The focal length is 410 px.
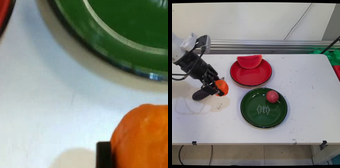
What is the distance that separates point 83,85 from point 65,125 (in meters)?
0.037

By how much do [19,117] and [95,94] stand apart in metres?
0.066

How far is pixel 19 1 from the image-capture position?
14.40 inches

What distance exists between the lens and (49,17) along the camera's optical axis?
364 mm

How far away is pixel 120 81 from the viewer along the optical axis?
0.355 metres

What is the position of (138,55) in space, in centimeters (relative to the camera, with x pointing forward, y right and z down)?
(34.7, 4.5, -2.4)

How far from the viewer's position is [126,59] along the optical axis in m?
0.334

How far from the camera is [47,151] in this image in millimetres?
335

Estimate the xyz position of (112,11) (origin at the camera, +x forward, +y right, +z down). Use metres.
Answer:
(0.366, 0.025, -0.064)

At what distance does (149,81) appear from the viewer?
1.170ft

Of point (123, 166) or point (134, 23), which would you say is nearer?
point (123, 166)

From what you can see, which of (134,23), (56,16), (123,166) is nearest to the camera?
(123,166)

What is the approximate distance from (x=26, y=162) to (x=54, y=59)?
3.52 inches

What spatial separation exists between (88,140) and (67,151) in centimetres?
1.9

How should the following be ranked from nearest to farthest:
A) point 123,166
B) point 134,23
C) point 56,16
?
point 123,166 < point 56,16 < point 134,23

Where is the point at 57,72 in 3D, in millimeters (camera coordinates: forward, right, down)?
(353, -23, -10)

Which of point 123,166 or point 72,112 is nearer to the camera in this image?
point 123,166

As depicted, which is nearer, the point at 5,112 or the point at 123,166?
the point at 123,166

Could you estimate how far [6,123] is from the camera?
0.338 m

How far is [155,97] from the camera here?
0.353 meters

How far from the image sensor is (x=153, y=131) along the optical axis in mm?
155

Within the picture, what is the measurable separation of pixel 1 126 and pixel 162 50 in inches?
5.94
